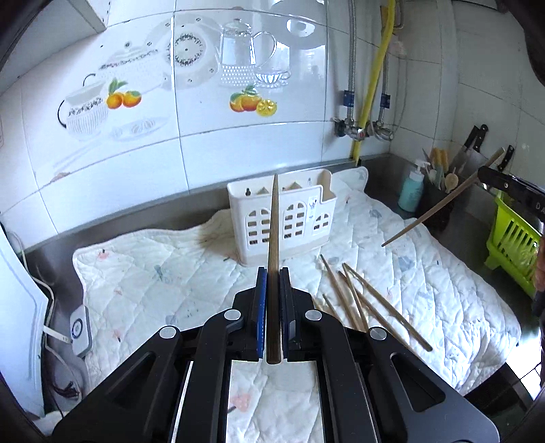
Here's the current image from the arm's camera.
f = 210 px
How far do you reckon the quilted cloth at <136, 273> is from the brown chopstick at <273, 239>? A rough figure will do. Roughly 340 millimetres in a straight line.
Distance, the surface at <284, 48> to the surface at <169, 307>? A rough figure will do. Just about 531 millimetres.
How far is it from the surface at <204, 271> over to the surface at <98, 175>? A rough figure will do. About 278 millimetres, straight-line.
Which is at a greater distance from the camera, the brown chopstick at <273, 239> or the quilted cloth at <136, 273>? It's the quilted cloth.
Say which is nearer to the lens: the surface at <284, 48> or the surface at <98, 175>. The surface at <98, 175> sits closer.
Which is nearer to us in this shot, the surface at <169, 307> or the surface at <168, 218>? The surface at <169, 307> is closer.
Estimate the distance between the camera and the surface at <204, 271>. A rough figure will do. Maybe 365 millimetres.
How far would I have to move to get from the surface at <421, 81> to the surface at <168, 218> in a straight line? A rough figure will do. Estimated: 789 millimetres.
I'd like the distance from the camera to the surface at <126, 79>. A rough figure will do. Roughly 223 millimetres.
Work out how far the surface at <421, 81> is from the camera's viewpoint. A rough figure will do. Estimated at 420 millimetres.
